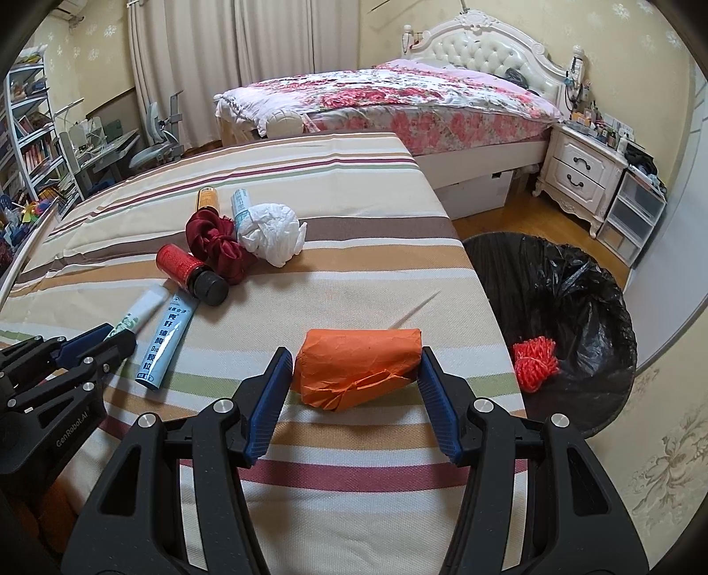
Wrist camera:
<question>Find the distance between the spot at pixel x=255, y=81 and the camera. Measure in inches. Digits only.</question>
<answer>81.4</answer>
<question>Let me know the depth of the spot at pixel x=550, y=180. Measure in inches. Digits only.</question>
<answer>52.0</answer>
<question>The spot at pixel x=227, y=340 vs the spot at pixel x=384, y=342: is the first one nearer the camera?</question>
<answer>Nope</answer>
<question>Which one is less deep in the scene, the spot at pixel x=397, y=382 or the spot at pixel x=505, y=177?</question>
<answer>spot at pixel x=397, y=382</answer>
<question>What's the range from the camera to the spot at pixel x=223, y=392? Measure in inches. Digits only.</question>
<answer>4.8</answer>
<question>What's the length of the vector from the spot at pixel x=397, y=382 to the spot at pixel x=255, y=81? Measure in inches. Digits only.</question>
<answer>120.5</answer>
